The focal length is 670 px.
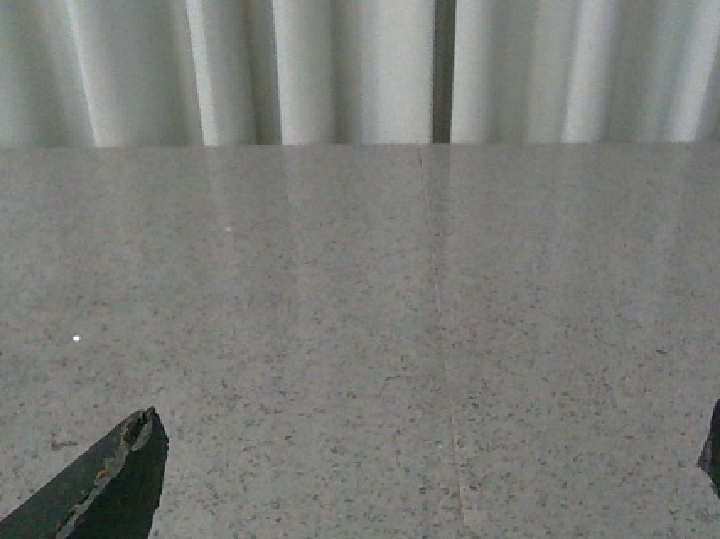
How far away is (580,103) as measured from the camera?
0.686m

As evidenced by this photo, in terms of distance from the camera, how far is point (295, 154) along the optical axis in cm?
67.3

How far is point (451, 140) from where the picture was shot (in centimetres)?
71.5

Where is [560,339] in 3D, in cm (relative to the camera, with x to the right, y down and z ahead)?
(11.7, 4.1, 39.0)

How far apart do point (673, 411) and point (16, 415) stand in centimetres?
33.2

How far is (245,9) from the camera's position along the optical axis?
66.4 cm

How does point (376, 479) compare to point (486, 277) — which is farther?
point (486, 277)

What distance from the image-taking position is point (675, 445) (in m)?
0.314

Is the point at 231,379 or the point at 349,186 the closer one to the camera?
the point at 231,379

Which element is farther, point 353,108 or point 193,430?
point 353,108

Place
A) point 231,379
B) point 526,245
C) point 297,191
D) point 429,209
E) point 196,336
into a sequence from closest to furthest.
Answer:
point 231,379, point 196,336, point 526,245, point 429,209, point 297,191

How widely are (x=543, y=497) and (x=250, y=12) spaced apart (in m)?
0.552

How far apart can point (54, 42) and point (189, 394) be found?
1.671 ft

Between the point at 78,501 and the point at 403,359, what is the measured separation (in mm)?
304

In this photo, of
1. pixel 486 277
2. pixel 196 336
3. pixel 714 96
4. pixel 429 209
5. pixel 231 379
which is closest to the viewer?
pixel 231 379

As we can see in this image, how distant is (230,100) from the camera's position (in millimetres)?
694

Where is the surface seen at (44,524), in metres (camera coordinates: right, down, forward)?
(-0.034, 0.028, 0.072)

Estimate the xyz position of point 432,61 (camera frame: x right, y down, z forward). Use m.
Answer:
(0.072, -0.207, 0.668)

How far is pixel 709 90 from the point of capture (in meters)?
0.677

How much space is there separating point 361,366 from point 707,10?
20.73 inches

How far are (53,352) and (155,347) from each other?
2.34 inches

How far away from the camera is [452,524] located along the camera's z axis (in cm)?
27.6

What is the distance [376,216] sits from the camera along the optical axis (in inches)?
21.30
